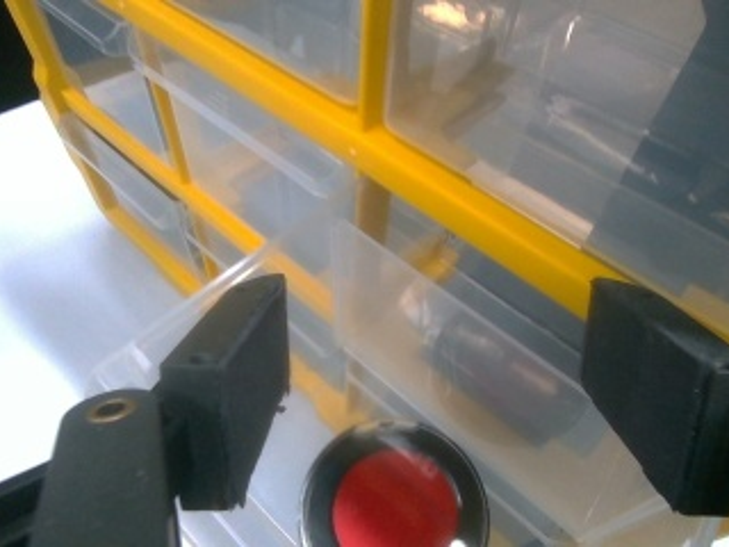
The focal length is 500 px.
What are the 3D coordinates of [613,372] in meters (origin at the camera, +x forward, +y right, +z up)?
(0.085, 0.044, -0.018)

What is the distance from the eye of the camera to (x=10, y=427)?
0.980 ft

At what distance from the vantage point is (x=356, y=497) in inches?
6.28

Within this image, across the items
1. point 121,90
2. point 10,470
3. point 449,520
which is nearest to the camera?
point 449,520

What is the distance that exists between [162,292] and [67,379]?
0.08m

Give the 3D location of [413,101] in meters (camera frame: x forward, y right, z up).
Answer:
(0.128, 0.013, 0.045)

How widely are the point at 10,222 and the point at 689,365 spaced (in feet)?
1.51

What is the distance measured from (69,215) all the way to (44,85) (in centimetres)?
12.7

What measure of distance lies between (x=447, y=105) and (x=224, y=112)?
0.09 m

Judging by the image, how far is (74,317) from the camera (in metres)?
0.35

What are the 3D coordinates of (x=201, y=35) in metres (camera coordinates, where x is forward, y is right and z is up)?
(0.170, -0.055, 0.081)

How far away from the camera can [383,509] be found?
15.5 centimetres

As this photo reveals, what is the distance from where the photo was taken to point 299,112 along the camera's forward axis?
0.497 feet

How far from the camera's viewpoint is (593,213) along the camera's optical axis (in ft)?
0.37

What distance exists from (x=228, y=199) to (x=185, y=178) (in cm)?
3.3

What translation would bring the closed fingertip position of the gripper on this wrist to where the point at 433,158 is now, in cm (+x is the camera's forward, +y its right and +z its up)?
(2.0, 0.4, 3.7)

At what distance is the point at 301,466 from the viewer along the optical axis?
0.29 m

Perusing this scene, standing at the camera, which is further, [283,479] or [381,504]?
[283,479]

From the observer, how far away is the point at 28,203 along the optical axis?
16.08 inches

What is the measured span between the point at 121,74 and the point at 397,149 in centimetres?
18.3

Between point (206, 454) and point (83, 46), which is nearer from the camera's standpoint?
point (206, 454)

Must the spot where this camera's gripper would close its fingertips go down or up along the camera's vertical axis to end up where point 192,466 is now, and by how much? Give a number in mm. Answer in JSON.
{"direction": "down", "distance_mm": 20}

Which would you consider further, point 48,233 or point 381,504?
point 48,233

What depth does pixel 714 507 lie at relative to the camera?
0.223 ft

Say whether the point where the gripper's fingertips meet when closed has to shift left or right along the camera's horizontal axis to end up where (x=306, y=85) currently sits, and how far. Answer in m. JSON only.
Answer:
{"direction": "left", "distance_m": 0.032}

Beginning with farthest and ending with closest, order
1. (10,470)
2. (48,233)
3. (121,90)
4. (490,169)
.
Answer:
(48,233) → (10,470) → (121,90) → (490,169)

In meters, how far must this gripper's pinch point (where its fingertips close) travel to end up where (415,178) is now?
0.04
